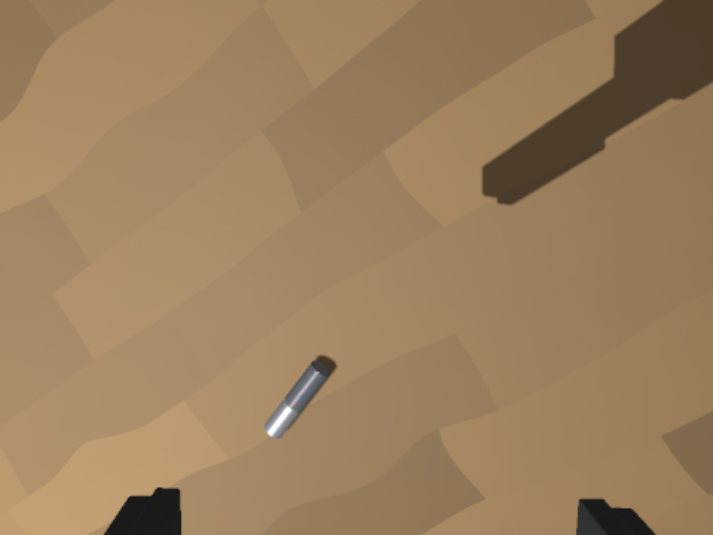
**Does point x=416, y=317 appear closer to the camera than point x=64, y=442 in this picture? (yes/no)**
yes

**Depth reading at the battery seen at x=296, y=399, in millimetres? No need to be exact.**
295

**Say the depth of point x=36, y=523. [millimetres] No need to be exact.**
351

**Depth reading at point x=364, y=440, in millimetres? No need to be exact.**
307

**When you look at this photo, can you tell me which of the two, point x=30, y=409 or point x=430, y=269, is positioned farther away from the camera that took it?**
point x=30, y=409

